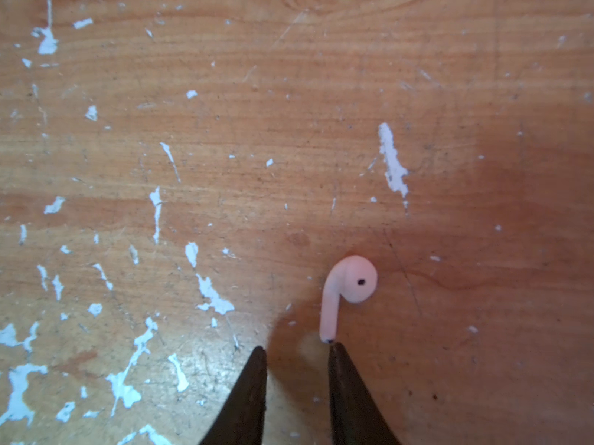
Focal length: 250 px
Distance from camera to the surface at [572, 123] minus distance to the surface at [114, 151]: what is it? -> -2.5 centimetres
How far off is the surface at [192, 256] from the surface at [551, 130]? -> 14.9 centimetres
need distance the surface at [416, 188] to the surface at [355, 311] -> 5.2 centimetres
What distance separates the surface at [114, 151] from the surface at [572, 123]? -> 18.9 centimetres
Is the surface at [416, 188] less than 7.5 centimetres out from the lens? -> No
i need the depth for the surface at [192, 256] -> 10.9 centimetres
